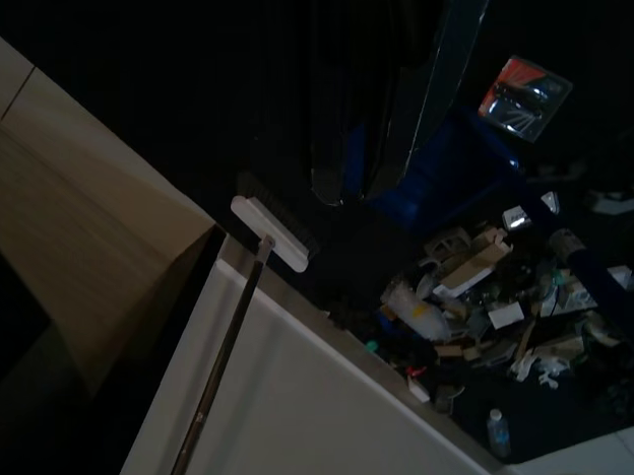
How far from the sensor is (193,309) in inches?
28.74

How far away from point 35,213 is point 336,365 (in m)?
0.784

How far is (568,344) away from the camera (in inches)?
37.59

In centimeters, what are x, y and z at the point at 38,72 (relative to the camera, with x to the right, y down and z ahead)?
(-53.8, -31.8, 79.1)

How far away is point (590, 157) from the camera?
2.557 ft

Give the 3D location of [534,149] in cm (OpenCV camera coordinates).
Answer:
(41.0, -16.5, 77.6)

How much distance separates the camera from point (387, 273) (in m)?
0.955

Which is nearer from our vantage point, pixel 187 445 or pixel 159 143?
pixel 187 445

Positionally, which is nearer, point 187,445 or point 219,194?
point 187,445

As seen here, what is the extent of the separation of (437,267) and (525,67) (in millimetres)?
429

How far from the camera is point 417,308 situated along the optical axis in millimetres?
914

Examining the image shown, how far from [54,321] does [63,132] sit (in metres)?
0.554

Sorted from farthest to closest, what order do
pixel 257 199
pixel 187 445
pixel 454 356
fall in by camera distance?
pixel 454 356, pixel 257 199, pixel 187 445

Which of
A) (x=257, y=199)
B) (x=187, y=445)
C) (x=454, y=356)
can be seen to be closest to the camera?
(x=187, y=445)

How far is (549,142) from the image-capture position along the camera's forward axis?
0.767 m

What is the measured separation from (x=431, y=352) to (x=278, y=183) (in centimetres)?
57.0

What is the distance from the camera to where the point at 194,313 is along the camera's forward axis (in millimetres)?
731

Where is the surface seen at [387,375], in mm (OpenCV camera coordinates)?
(190, 372, 1101)

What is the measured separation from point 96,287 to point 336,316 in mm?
616

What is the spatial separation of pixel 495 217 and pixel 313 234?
0.387 meters

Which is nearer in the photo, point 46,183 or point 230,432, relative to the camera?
point 230,432

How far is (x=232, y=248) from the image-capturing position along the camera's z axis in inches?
35.75

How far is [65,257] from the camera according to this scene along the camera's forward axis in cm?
99.6
